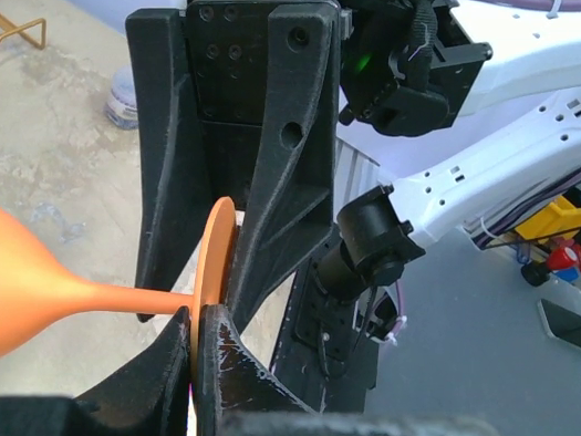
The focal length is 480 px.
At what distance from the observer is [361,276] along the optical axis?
1.738ft

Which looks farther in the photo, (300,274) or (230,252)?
(300,274)

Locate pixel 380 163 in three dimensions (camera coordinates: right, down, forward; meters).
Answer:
(0.147, -0.091, 0.828)

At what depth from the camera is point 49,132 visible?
20.48 inches

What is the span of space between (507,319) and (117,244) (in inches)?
23.14

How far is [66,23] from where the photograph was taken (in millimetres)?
646

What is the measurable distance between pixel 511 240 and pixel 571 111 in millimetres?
494

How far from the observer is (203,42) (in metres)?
0.190

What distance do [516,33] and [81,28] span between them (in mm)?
579

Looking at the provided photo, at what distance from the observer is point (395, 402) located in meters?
0.547

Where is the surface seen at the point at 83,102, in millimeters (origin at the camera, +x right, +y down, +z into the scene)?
(-260, -146, 574)

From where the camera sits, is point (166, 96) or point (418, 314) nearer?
point (166, 96)

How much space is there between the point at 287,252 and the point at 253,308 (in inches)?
1.33

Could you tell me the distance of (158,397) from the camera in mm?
76

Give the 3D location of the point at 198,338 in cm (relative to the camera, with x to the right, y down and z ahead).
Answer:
(-2.4, 3.1, 12.0)

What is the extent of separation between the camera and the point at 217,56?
19.1 centimetres

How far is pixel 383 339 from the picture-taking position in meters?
0.595

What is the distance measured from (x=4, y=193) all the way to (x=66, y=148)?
96 millimetres

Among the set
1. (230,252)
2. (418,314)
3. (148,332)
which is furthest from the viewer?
(418,314)

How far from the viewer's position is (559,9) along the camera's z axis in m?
0.325

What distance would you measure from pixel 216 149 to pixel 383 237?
30.3cm

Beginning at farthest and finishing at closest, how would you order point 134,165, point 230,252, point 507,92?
point 134,165 > point 507,92 > point 230,252

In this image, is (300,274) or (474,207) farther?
(300,274)
